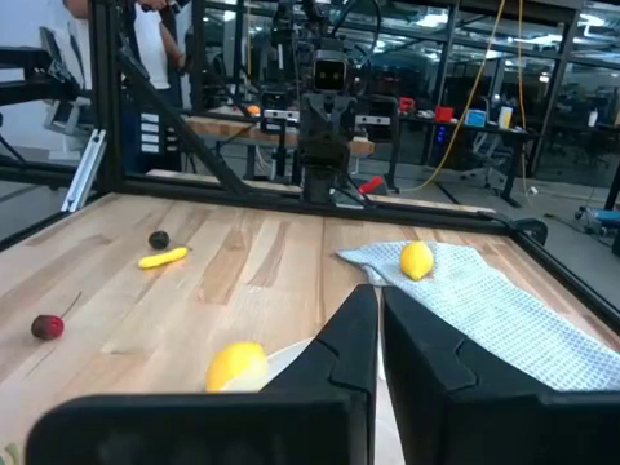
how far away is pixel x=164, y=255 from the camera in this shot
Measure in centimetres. Around 53.3 cm
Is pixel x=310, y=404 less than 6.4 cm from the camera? Yes
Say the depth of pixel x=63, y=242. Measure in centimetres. Around 56.4 cm
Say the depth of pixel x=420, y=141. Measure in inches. Around 186.3 in
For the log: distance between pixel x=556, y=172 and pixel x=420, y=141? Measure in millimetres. Around 1673 mm
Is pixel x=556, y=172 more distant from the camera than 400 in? No
